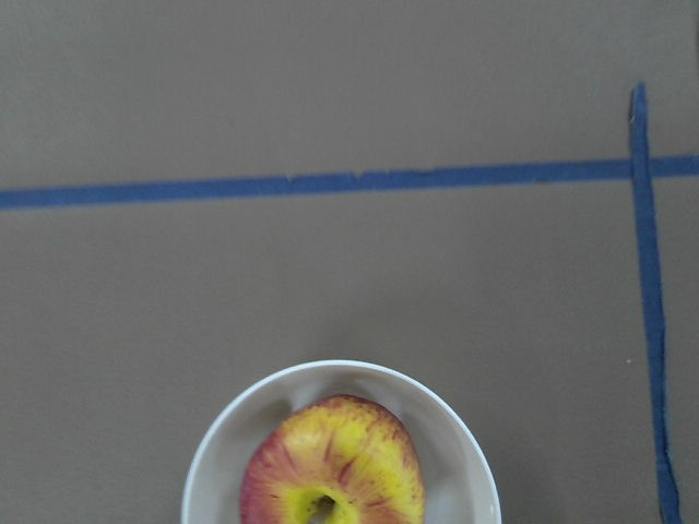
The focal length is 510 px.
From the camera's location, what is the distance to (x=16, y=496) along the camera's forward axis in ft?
0.806

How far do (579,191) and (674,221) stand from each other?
4.5 cm

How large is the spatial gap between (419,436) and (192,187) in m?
0.158

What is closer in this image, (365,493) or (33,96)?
(365,493)

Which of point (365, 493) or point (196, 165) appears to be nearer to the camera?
point (365, 493)

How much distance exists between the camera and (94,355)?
24.8 centimetres

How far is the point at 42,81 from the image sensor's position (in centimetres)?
25.9

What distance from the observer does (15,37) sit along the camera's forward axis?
261 mm

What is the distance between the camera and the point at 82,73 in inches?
10.15

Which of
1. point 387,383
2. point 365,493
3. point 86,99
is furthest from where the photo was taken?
point 86,99

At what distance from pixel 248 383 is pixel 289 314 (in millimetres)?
38

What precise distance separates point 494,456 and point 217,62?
0.758ft

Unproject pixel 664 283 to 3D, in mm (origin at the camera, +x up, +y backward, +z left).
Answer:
(-9, -232, -144)

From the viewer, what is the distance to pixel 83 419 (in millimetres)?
246

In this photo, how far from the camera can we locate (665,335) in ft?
0.754

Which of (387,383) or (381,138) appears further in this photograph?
(381,138)

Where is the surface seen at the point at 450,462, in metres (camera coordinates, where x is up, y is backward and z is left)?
(-0.081, -0.208, -0.041)

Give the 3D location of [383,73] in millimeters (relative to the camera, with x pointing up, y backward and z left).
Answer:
(93, -248, -17)

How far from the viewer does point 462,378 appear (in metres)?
0.235

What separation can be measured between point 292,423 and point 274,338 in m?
0.059

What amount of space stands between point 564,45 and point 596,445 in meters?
0.189

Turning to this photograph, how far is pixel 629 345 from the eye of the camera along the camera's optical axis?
23.0 cm

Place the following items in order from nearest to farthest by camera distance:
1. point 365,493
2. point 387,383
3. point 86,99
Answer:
point 365,493, point 387,383, point 86,99
